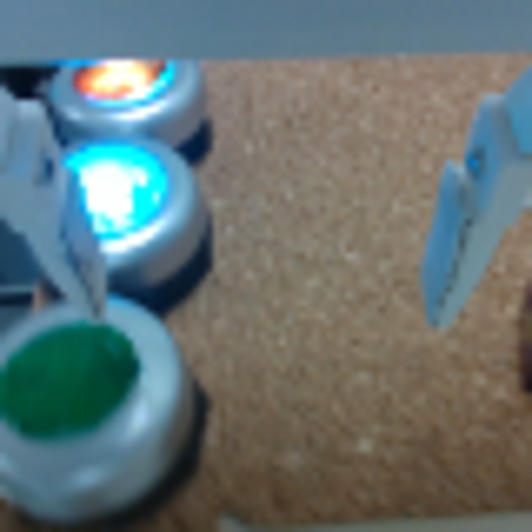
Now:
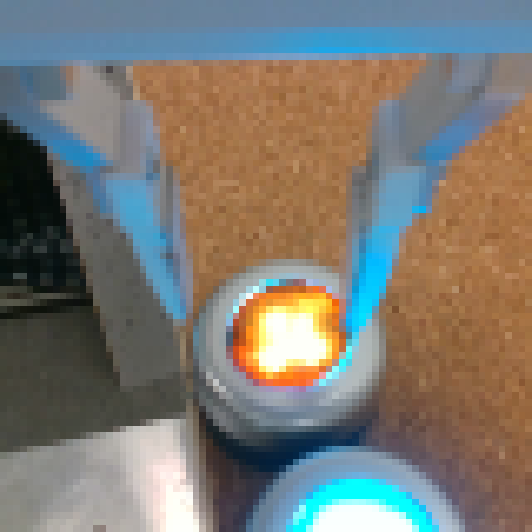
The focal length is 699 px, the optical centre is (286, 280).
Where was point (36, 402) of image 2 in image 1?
hidden
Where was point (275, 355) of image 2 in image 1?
[101, 84]
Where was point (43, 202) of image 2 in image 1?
hidden
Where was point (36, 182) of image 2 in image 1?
hidden
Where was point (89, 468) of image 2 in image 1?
hidden
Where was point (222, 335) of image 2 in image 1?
[71, 74]
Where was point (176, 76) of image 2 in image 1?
out of view
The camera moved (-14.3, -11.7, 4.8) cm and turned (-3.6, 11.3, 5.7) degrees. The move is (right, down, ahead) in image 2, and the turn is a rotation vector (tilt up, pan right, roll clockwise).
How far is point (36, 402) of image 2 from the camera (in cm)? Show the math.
Same point in image 1: hidden, so can't triangulate
Depth ≈ 163.1 cm
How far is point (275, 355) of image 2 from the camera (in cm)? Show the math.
Same point in image 1: (101, 84)
Lens distortion: small
Corrected for the turn = (101, 84) rotated by (3.6, -11.3, -5.7) degrees = (-86, 46)
Shift in x = -86 - 275 = -361 px
Pixels from centre = -86 - 286 = -372 px
Depth = (focal length · move right - pixels from centre · move ahead) / shift = (699 · (-14.3) - (-372) · 4.8) / (-361) = (-9995.7 - (-1785.6)) / (-361) = -8210.1 / (-361) = 22.7 cm
